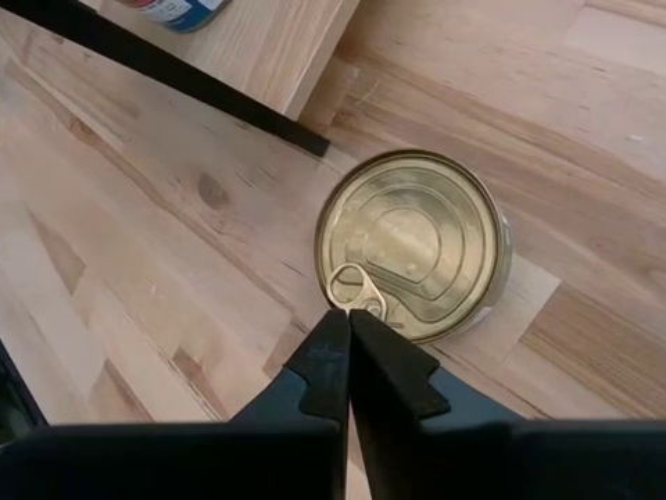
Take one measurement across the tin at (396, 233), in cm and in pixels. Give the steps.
Real size ≈ 8.7 cm
Opposite edges: (326, 201), (505, 283)
Size in pixels = √((505 − 326)² + (283 − 201)²) = 197 px
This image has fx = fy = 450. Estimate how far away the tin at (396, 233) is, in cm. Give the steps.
Distance = focal length × real size ÷ size in pixels = 450 × 8.7 ÷ 197 = 19.9 cm
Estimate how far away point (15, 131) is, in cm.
45.7
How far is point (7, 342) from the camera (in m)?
0.425
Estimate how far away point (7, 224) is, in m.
0.447
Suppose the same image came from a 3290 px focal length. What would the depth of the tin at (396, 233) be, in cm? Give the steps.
Distance = focal length × real size ÷ size in pixels = 3290 × 8.7 ÷ 197 = 145.3 cm
